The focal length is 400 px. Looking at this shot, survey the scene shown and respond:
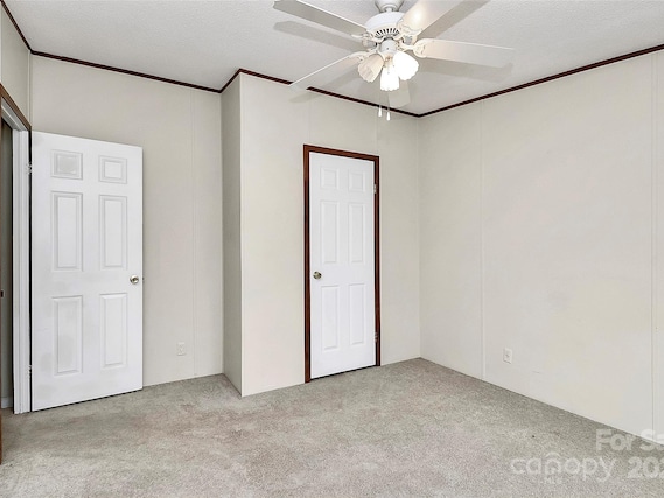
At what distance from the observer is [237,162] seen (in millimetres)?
3330

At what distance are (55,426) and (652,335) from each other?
3979 millimetres

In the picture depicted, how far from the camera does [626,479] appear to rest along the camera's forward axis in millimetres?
2146

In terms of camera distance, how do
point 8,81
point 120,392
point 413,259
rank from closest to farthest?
1. point 8,81
2. point 120,392
3. point 413,259

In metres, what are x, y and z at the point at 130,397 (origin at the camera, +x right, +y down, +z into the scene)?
(-1.58, 1.17, 3.23)

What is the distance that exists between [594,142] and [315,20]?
2.23 metres

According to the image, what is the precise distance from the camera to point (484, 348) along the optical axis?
11.9ft

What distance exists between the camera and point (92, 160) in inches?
123

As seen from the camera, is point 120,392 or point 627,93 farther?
point 120,392

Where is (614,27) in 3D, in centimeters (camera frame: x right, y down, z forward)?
(170, -133, 239)

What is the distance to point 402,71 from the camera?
209 cm

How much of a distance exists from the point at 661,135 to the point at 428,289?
231 centimetres

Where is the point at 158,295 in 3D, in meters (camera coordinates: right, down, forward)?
(-1.48, 0.40, 3.49)

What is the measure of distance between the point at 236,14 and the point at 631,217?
2853 millimetres

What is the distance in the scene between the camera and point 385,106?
13.1ft

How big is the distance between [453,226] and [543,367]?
4.82 ft

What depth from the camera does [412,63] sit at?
206 cm

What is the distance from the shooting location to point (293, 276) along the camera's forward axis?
351 centimetres

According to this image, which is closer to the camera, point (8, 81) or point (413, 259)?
point (8, 81)

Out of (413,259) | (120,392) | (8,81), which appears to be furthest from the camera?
(413,259)

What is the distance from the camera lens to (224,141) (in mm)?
3671

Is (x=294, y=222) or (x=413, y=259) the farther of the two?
(x=413, y=259)

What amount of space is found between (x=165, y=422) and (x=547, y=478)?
240cm
